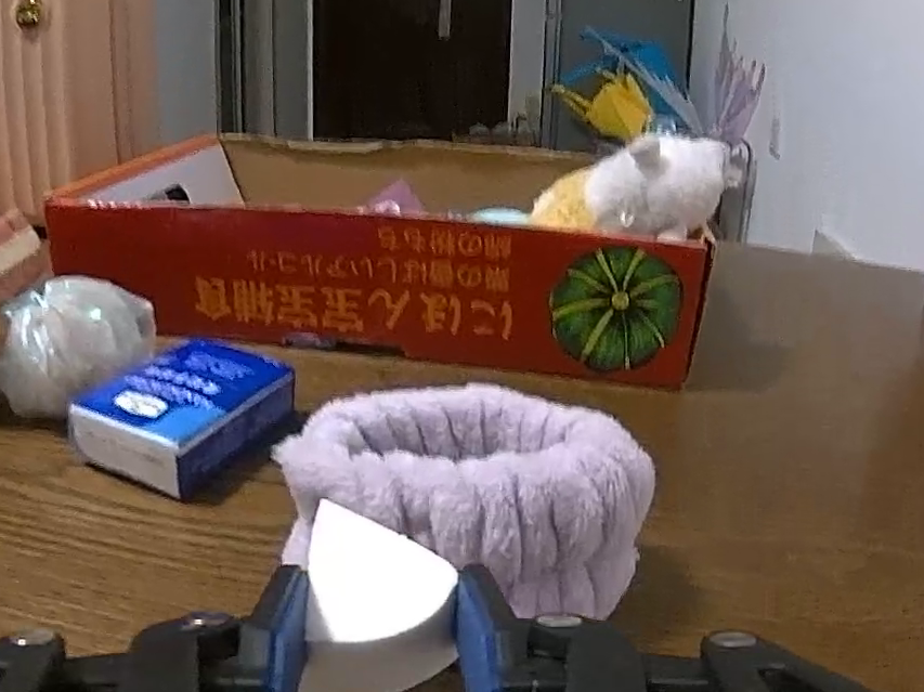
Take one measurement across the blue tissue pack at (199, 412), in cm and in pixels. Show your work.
Real span ≈ 8.3 cm
Endpoints: (96, 466), (288, 367)
Span in pixels = sqrt((288 - 96)^2 + (466 - 367)^2) = 216 px
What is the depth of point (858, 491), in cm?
28.0
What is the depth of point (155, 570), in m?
0.237
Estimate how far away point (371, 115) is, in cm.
477.4
